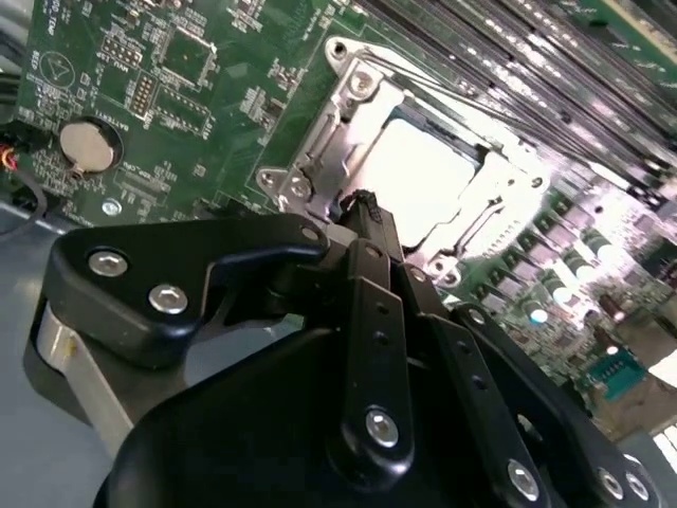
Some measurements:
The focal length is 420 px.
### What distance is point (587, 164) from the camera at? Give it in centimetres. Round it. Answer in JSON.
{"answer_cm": 17}

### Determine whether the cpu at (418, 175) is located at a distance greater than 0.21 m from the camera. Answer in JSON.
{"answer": false}

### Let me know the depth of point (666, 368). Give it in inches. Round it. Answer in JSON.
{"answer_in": 7}

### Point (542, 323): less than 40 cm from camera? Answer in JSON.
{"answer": true}

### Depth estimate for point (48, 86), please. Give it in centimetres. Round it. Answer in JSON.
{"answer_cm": 16}

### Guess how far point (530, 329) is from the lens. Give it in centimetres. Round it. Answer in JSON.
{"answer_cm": 21}

